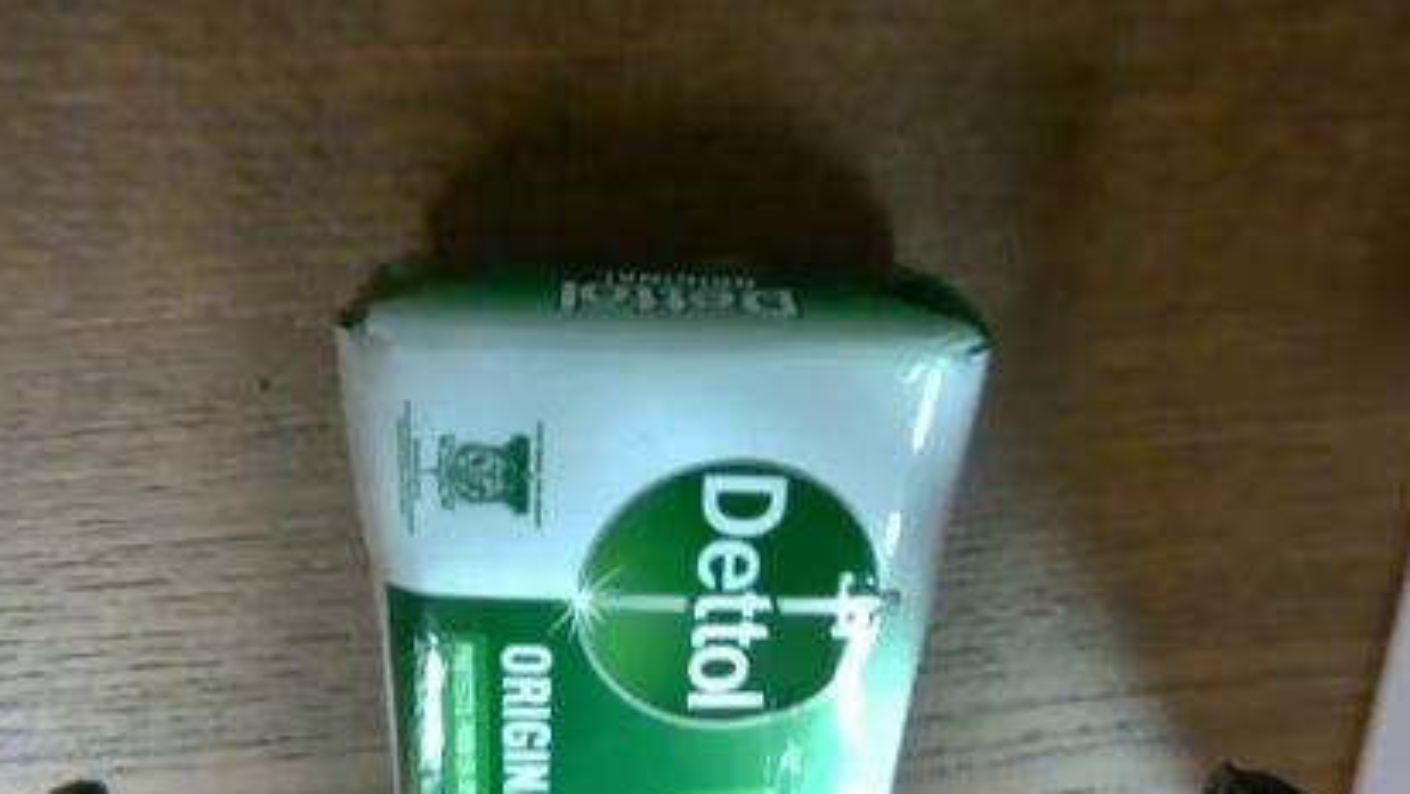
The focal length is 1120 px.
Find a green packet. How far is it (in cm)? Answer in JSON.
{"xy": [655, 446], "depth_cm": 9.5}
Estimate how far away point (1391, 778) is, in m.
0.146
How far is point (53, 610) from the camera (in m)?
0.132
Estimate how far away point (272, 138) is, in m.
0.110
